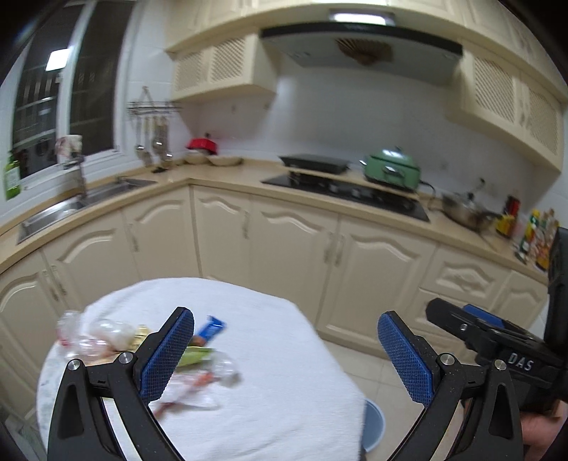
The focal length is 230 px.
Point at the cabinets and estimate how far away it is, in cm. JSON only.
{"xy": [295, 255], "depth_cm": 115.3}
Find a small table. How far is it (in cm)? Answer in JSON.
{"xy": [284, 372], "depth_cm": 29.2}
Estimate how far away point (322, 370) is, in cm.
29.5
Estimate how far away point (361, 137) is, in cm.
127.9
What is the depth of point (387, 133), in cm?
119.8
